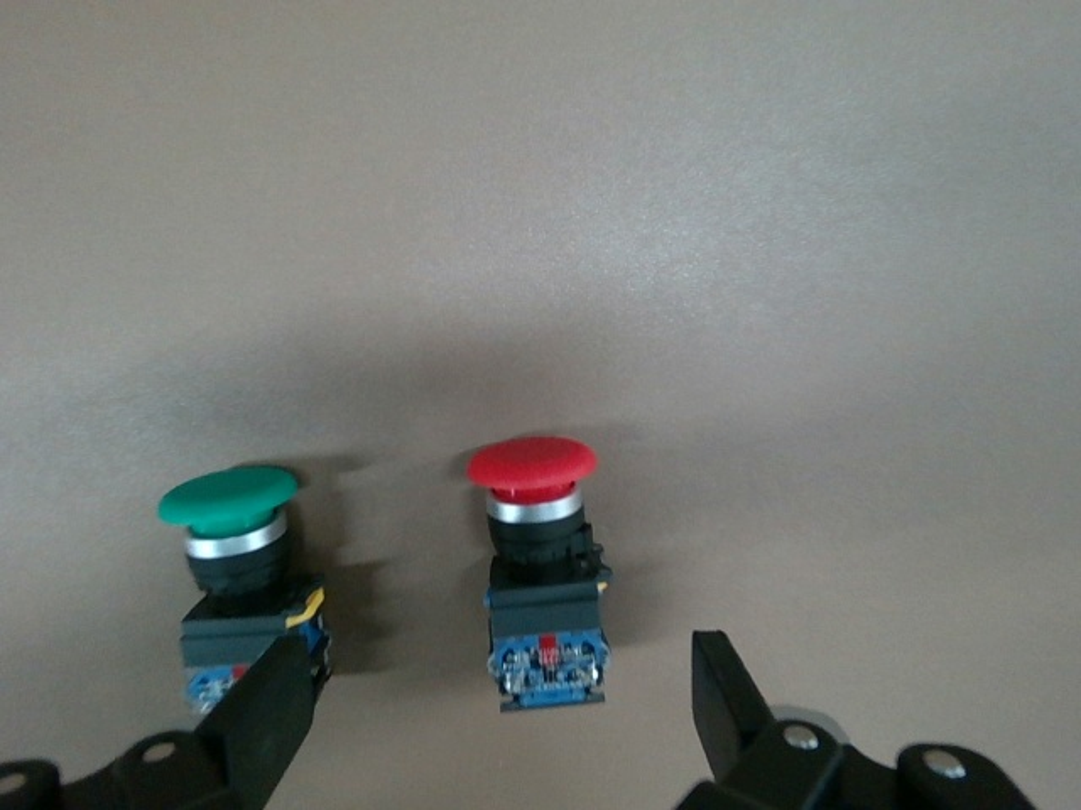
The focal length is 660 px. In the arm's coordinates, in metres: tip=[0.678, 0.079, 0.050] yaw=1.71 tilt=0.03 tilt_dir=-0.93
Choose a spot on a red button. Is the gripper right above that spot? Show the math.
Red button: pixel (534, 468)
Where the gripper would land: (510, 590)
Offset right in the picture ≈ 0.008 m
Offset up in the picture ≈ 0.037 m
Picture right, in the arm's axes = (cos(yaw), sin(yaw)) = (cos(1.71), sin(1.71)) = (-0.139, 0.990)
Picture up, in the arm's axes = (-sin(yaw), cos(yaw)) = (-0.990, -0.139)
Move = offset right × picture right + offset up × picture up = 0.008 × (-0.139, 0.990) + 0.037 × (-0.990, -0.139) = (-0.038, 0.003) m
New position = tip + move = (0.678, 0.079) + (-0.038, 0.003) = (0.640, 0.082) m
Length of the move = √((-0.038)² + 0.003²) = 0.038 m
Lined up (within 0.02 m)? 0.038 ≥ 0.02, so no
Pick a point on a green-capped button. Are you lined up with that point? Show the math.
Green-capped button: pixel (233, 502)
Where the gripper would land: (510, 590)
Offset right in the picture ≈ -0.081 m
Offset up in the picture ≈ 0.028 m
Picture right, in the arm's axes = (cos(yaw), sin(yaw)) = (cos(1.71), sin(1.71)) = (-0.139, 0.990)
Picture up, in the arm's axes = (-sin(yaw), cos(yaw)) = (-0.990, -0.139)
Move = offset right × picture right + offset up × picture up = -0.081 × (-0.139, 0.990) + 0.028 × (-0.990, -0.139) = (-0.016, -0.084) m
New position = tip + move = (0.678, 0.079) + (-0.016, -0.084) = (0.662, -0.005) m
Length of the move = √((-0.016)² + (-0.084)²) = 0.086 m
Lined up (within 0.02 m)? 0.086 ≥ 0.02, so no
